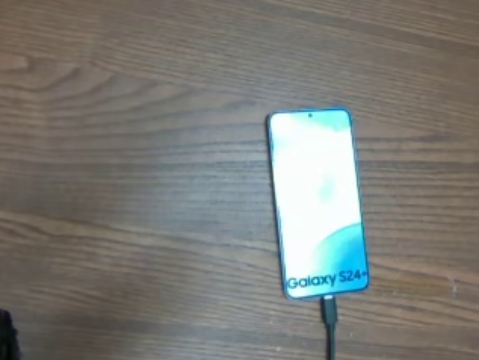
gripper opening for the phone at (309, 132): 74 mm
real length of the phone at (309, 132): 155 mm
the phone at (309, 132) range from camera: 422 mm
